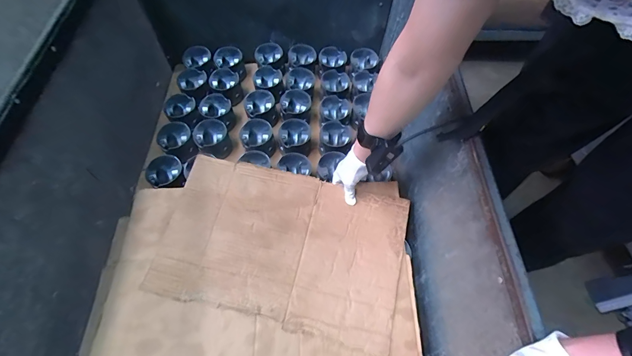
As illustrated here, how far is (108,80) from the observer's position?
813mm

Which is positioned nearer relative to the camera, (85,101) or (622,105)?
(622,105)

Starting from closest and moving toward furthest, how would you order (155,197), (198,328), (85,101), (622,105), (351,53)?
1. (622,105)
2. (198,328)
3. (155,197)
4. (85,101)
5. (351,53)

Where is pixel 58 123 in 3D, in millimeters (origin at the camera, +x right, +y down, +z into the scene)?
(-649, -138, 802)

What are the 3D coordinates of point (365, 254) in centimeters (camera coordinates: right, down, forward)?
(10.2, 15.7, 65.5)

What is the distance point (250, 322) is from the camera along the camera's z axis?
0.60 m

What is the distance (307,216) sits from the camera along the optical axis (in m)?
0.69

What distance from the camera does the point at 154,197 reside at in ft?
2.31

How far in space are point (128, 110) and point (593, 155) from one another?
1.13 metres

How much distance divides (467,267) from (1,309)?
48.59 inches

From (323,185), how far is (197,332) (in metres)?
0.38

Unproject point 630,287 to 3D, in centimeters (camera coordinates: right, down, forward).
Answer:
(27.5, 9.6, 27.8)

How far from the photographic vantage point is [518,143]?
54.3 cm

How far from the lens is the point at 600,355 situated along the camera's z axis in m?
0.27

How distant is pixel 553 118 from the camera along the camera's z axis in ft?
1.64

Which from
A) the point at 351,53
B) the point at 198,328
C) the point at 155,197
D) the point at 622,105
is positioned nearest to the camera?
the point at 622,105

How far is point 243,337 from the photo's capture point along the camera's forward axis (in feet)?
1.93

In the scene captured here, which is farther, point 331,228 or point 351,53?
point 351,53

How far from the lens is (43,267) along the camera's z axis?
1.00 meters

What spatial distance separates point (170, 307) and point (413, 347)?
1.515 feet

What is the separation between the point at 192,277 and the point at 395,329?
0.41 meters

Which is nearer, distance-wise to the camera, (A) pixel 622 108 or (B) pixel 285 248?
(A) pixel 622 108

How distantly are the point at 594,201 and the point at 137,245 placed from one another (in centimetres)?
87.6
